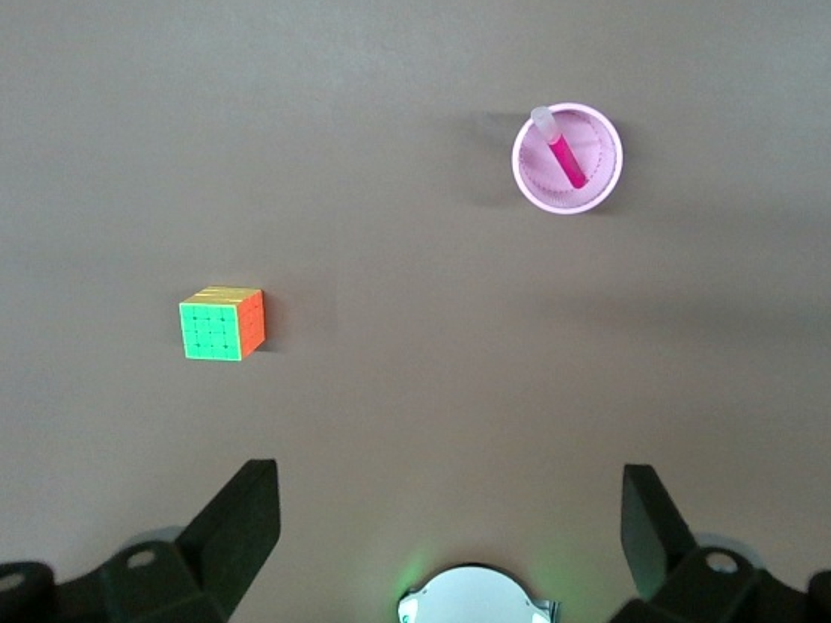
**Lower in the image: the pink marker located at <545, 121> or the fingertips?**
In the image, the fingertips appear lower than the pink marker located at <545, 121>.

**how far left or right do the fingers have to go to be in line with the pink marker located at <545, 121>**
My estimate is 5.6 cm to the right.

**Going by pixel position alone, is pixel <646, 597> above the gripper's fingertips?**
No.

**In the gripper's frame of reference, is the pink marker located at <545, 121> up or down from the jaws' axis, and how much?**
The gripper should go 15.9 cm up.

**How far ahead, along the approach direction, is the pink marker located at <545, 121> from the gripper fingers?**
It's 31.1 cm.

